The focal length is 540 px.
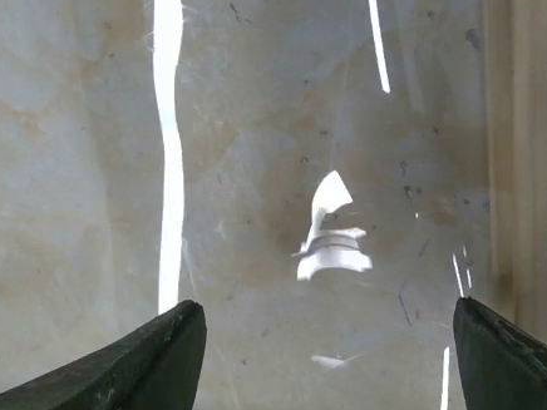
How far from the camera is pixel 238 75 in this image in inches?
5.66

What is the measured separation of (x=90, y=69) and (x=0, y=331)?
132 millimetres

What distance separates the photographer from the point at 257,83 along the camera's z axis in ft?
0.47

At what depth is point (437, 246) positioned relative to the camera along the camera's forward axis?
0.477ft

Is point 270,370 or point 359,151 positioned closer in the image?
point 359,151

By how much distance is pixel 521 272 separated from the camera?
13.9 centimetres

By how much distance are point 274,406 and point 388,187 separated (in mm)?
103

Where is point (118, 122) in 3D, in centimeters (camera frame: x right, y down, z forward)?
(-4.4, -2.3, 16.4)

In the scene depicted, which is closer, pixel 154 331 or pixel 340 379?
pixel 154 331

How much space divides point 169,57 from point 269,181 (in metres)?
0.04

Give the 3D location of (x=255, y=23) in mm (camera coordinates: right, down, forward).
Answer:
(-4, -44, 136)

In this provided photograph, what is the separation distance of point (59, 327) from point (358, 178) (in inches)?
5.51

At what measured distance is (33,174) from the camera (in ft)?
0.61

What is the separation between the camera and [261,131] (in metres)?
0.15

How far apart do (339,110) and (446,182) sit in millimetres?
33

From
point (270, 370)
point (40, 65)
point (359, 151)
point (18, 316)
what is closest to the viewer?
point (359, 151)

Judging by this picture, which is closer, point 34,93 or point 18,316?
point 34,93

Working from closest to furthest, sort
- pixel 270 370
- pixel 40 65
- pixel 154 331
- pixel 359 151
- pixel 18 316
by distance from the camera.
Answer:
1. pixel 154 331
2. pixel 359 151
3. pixel 40 65
4. pixel 270 370
5. pixel 18 316

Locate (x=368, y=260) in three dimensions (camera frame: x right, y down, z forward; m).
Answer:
(0.028, 0.016, 0.155)

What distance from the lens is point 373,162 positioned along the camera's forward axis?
14.1 cm

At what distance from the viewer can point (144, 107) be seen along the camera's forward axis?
0.16 metres

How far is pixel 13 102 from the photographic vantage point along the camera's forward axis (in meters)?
0.17

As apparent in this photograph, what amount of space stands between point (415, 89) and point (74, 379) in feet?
0.31
